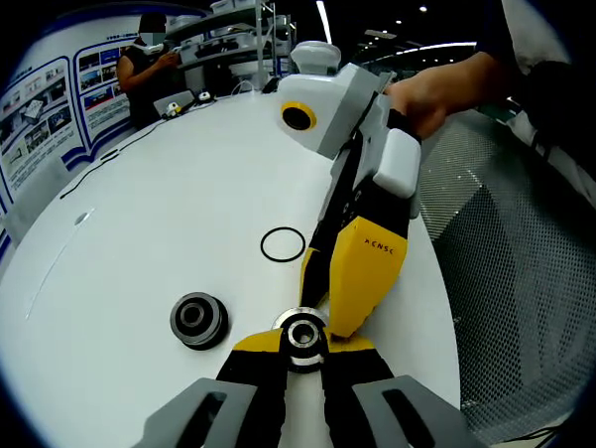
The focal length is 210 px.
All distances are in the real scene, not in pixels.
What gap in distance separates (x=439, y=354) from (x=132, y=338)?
0.828ft

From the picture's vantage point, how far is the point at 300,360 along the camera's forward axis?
0.345 ft

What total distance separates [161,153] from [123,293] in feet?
1.399

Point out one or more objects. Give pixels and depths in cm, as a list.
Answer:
- wheel (302, 332): 12.3 cm

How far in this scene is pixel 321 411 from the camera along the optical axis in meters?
0.091

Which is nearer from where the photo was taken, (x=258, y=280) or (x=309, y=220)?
(x=258, y=280)

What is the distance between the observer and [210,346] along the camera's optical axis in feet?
0.399

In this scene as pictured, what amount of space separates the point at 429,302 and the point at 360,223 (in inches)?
4.88

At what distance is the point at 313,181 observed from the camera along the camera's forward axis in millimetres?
285

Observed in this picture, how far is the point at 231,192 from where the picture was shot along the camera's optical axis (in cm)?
27.2

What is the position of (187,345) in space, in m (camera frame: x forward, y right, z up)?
(0.115, -0.077, -0.083)

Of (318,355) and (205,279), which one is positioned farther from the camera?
(205,279)

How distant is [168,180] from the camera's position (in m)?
0.321

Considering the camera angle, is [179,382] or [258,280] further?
[258,280]

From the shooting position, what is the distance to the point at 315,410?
0.092 metres

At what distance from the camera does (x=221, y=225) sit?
0.731 feet

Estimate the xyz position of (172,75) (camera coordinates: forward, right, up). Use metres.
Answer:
(1.068, -0.929, 1.112)

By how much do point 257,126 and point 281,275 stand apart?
0.466 m
